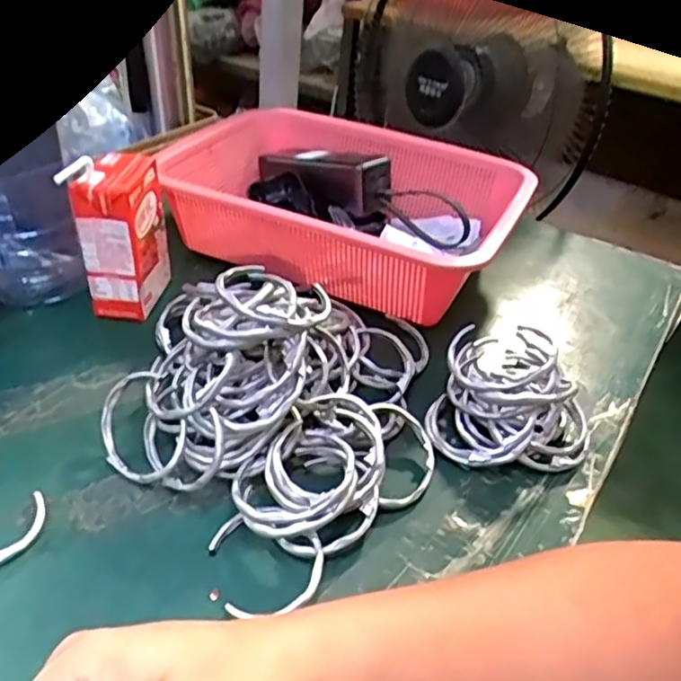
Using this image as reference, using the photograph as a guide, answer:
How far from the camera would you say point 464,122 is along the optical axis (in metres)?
0.75

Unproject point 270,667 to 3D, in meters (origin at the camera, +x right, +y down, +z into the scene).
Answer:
(-0.022, 0.105, 0.208)

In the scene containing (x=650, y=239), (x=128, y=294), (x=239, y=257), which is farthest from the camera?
(x=650, y=239)

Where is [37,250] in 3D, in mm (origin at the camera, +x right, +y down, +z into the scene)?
(-238, -71, 508)

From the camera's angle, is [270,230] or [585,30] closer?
[270,230]

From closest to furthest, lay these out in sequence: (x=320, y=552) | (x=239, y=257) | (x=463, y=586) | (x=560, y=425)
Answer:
(x=463, y=586)
(x=320, y=552)
(x=560, y=425)
(x=239, y=257)

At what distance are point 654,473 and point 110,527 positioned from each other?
4.344ft

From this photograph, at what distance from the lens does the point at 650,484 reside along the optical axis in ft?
4.55

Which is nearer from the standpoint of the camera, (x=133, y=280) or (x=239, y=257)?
(x=133, y=280)

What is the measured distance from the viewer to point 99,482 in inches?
14.65

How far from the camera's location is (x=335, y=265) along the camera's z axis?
0.50 meters

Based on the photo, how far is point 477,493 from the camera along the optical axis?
38.5 cm

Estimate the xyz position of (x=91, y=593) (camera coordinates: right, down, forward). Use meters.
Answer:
(-0.123, 0.124, 0.318)

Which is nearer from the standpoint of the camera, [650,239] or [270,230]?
[270,230]

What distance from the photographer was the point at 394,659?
0.746 ft

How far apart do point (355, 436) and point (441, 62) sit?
508 millimetres

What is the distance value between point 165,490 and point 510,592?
0.20 metres

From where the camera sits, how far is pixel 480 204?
0.59 m

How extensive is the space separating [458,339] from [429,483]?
0.369 feet

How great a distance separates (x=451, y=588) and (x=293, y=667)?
0.08 meters

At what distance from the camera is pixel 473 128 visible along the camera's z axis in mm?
745

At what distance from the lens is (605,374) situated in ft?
1.60
